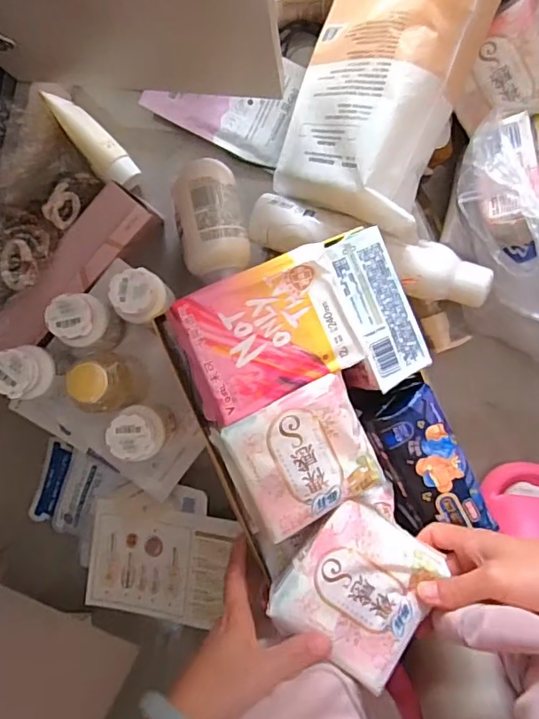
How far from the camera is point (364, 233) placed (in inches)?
16.74

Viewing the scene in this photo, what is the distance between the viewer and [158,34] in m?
0.583

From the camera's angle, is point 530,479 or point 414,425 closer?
point 414,425

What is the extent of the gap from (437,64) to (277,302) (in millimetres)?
253

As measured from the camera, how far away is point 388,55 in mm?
448

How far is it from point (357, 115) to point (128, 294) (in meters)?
0.261

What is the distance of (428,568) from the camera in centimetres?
39.8

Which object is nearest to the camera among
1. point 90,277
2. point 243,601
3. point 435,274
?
point 243,601

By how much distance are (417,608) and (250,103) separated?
53.5 centimetres

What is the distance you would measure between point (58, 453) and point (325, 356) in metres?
0.428

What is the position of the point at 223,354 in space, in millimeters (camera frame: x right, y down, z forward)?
(-33, -4, 377)

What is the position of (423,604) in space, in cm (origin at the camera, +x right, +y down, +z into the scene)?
(11.3, 17.9, 39.6)

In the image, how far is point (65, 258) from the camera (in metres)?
0.555

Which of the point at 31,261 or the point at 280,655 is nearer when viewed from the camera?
the point at 280,655

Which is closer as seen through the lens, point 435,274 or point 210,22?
point 435,274

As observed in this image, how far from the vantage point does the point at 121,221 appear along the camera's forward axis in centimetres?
55.9

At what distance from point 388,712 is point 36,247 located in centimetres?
57.3

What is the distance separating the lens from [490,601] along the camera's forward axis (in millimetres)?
368

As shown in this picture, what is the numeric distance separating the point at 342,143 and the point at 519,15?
18.5cm

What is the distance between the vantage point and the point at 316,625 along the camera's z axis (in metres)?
0.386

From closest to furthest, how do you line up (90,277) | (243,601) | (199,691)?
(199,691)
(243,601)
(90,277)

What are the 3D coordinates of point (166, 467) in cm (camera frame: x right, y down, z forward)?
(-11.2, 11.6, 57.3)

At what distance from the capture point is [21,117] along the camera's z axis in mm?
554
